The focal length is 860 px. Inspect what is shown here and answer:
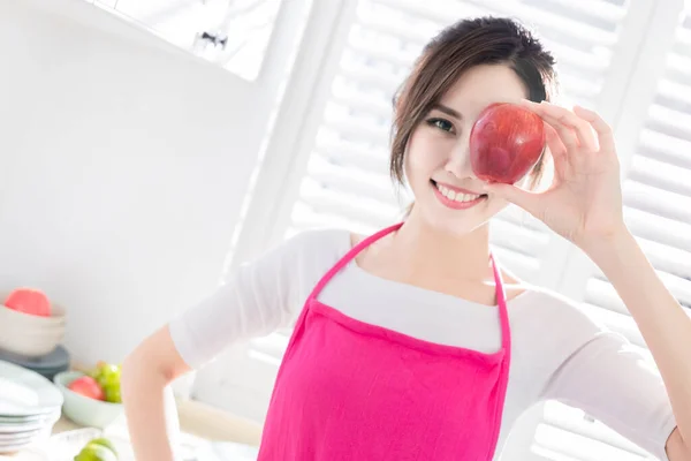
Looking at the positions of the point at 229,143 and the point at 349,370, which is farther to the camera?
the point at 229,143

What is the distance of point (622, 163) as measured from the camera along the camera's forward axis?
75.6 inches

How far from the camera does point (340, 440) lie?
1.23 metres

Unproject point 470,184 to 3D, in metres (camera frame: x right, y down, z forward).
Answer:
(0.18, -0.06, 1.22)

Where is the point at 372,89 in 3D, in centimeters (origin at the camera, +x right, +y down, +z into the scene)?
(6, -34, 205)

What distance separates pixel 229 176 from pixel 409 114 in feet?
2.61

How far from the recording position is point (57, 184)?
200 cm

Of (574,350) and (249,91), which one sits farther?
(249,91)

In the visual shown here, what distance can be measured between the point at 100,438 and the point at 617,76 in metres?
1.33

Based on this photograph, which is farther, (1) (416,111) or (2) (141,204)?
(2) (141,204)

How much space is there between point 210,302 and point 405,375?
36 cm

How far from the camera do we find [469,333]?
1.27 metres

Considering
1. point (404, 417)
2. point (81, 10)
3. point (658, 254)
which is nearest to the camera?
point (404, 417)

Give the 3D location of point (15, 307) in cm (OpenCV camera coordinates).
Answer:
(-70, 16, 182)

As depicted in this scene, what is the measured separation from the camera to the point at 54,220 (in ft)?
6.59

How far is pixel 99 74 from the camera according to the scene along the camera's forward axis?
1.99 meters

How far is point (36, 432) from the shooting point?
5.06 ft

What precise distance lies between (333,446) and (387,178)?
2.95ft

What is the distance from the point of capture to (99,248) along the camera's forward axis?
2.02 m

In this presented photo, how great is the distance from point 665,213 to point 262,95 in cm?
95

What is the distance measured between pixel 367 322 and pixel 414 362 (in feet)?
0.35

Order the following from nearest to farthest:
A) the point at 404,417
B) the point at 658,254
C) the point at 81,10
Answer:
1. the point at 404,417
2. the point at 81,10
3. the point at 658,254

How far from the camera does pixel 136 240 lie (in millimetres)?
2020
